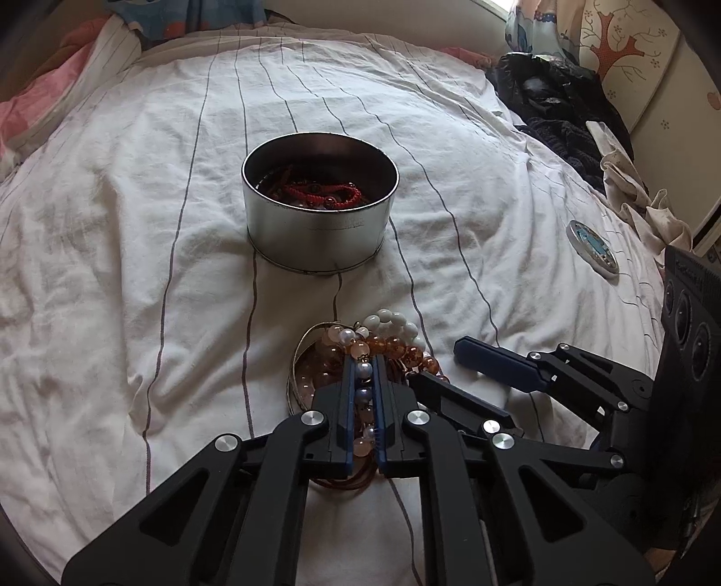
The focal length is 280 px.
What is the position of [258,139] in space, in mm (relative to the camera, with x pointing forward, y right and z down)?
(237, -100, -155)

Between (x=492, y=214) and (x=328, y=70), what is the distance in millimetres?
478

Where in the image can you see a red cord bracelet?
[325, 192]

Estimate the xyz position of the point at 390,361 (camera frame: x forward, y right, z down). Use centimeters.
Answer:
(13.3, 1.6, 3.3)

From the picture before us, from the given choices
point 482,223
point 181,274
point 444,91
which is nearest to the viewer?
point 181,274

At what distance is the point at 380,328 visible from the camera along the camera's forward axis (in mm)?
145

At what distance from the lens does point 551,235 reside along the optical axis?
0.816 ft

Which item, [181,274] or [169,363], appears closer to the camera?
[169,363]

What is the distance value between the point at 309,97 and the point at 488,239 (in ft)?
1.024

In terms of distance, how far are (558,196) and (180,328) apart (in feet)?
1.609

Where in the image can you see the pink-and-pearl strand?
(362, 397)

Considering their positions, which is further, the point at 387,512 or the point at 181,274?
the point at 181,274

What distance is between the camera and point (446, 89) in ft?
1.674

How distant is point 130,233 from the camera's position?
12.5 centimetres

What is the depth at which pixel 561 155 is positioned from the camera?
0.479m

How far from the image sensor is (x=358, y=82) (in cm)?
42.1

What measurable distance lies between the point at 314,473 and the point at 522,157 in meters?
0.530

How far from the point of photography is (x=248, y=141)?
23.3 centimetres

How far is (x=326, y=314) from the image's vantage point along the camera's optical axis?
0.153 m
